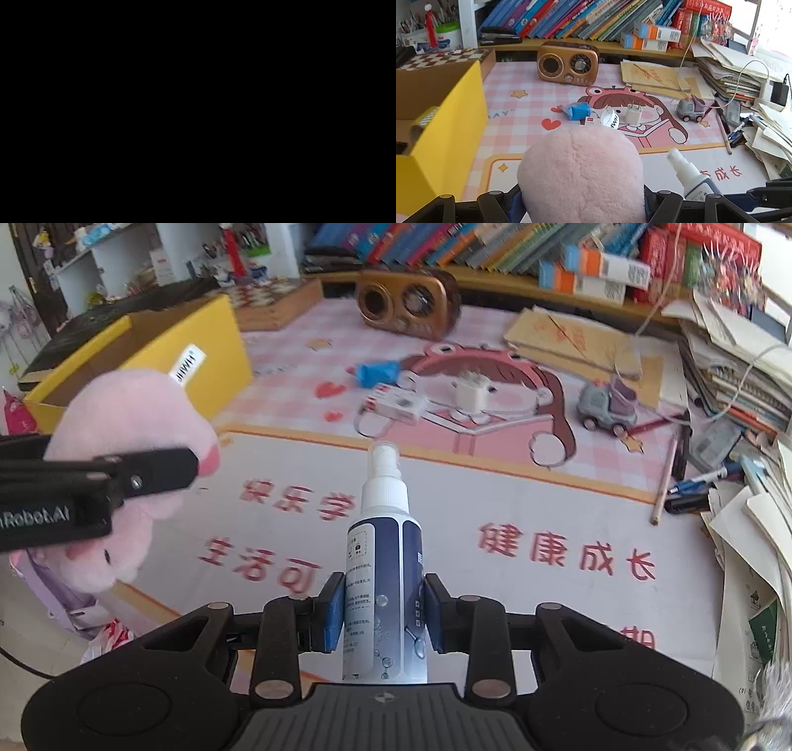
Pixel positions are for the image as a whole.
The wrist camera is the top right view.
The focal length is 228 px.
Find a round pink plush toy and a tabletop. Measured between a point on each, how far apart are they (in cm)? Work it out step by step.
Round pink plush toy: pixel (580, 184), depth ≈ 10.5 cm
Tabletop: pixel (519, 111), depth ≈ 42.1 cm
Difference across the image ≈ 13.0 cm
Depth difference = 42.1 - 10.5 = 31.6 cm
Straight-line distance = sqrt(difference across the image^2 + depth difference^2) = sqrt(13.0^2 + 31.6^2) = 34.2 cm
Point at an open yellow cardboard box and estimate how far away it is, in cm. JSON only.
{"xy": [427, 154], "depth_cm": 18.3}
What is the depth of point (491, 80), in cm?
51.2
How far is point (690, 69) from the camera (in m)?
0.628
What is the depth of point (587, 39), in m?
0.680
